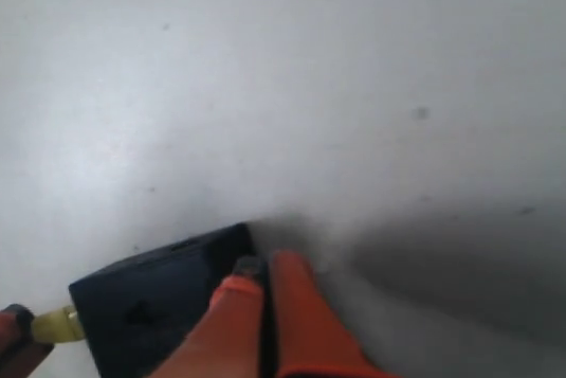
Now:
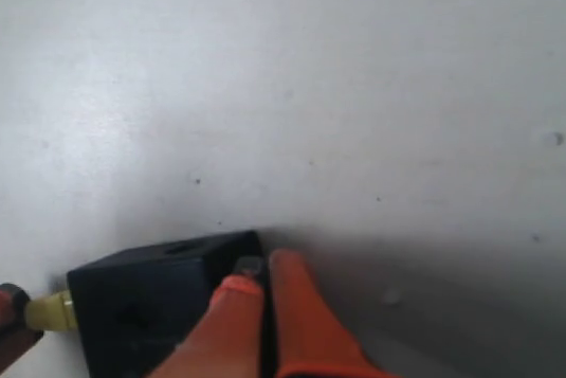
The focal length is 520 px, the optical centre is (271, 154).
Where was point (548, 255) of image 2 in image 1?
[423, 212]
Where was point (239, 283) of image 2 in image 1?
on the gripper
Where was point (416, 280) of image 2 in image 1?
[329, 250]
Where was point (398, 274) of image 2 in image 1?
[315, 248]
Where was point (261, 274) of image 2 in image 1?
on the gripper
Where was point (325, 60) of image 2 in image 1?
[229, 74]
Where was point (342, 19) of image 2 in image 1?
[236, 38]
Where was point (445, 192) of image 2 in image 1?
[338, 171]
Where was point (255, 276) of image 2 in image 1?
on the gripper
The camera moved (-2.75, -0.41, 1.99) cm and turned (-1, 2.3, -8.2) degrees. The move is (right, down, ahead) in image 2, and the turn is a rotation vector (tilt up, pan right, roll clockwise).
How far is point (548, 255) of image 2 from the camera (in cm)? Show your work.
Same point in image 1: (423, 212)
Lens distortion: small
Without the rotation = (423, 212) rotated by (1, -2.3, 8.2) degrees = (391, 222)
Shift in x = 391 - 548 = -157 px
Pixels from centre = 391 - 271 = 120 px
Depth = (focal length * move right - pixels from centre * move ahead) / shift = (520 * (-2.75) - 120 * 1.99) / (-157) = (-1430 - 238.8) / (-157) = -1668.8 / (-157) = 10.6 cm
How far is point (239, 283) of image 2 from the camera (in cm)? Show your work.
Same point in image 1: it moves with the camera, so can't triangulate
Depth ~ 9.8 cm
